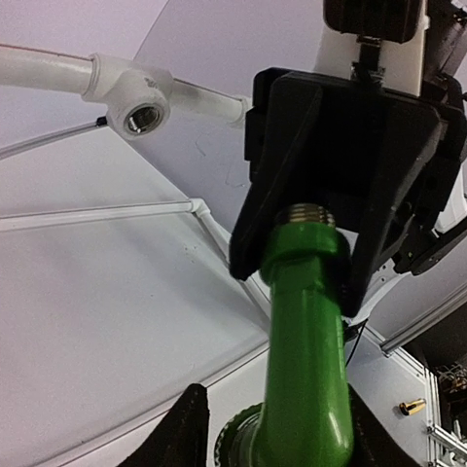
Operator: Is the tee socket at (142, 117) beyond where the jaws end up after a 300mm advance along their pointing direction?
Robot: no
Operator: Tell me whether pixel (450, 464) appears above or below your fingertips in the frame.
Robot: below
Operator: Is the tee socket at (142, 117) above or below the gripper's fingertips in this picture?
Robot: above
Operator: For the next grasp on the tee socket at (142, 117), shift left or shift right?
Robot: left
